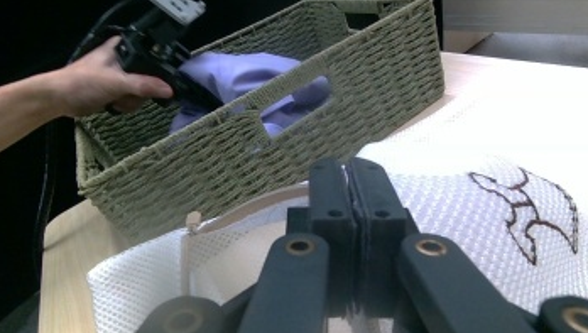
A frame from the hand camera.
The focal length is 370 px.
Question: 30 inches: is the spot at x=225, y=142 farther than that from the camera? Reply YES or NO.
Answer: NO.

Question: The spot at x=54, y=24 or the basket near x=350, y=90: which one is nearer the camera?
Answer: Of the spot at x=54, y=24 and the basket near x=350, y=90, nearest the camera position is the basket near x=350, y=90.

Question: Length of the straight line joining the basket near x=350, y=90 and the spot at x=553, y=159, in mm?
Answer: The basket near x=350, y=90 and the spot at x=553, y=159 are 187 millimetres apart.

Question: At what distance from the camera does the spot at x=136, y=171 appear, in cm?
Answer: In this image, the depth of the spot at x=136, y=171 is roughly 29.4 centimetres.

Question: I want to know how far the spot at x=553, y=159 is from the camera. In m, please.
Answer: The estimated depth of the spot at x=553, y=159 from the camera is 0.289 metres.

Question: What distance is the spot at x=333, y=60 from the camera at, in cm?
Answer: From where the picture was taken, the spot at x=333, y=60 is about 34.7 centimetres away.

